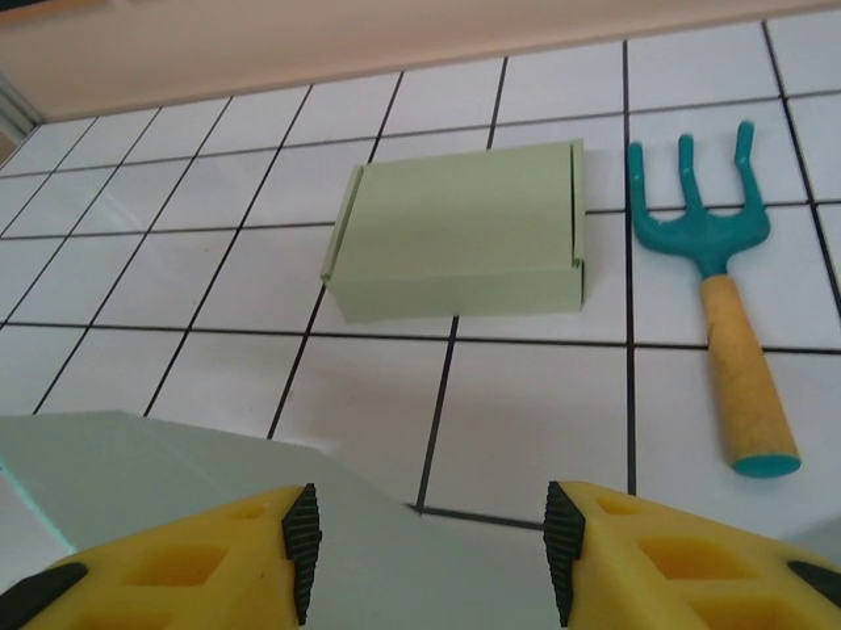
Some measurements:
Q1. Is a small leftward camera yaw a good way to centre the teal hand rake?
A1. no

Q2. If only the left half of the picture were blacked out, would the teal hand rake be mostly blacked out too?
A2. no

